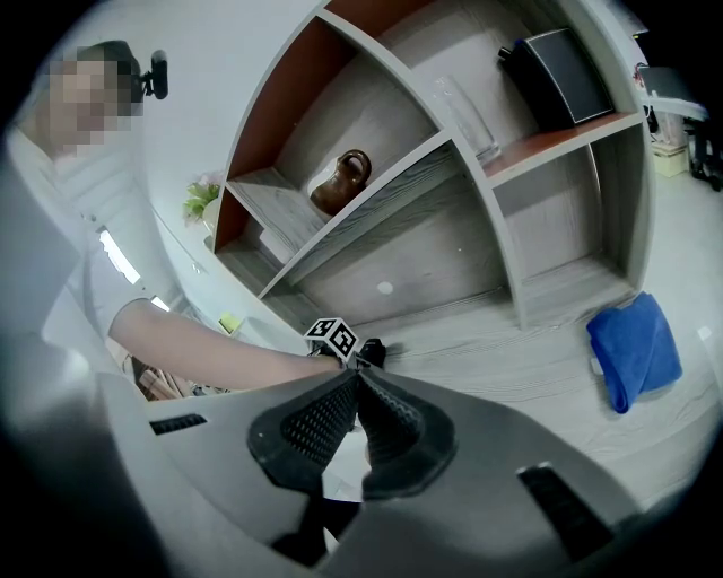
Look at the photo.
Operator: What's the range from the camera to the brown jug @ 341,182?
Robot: 9.3 inches
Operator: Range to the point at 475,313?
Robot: 13.8 inches
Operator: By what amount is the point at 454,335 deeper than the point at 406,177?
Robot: 3.4 inches
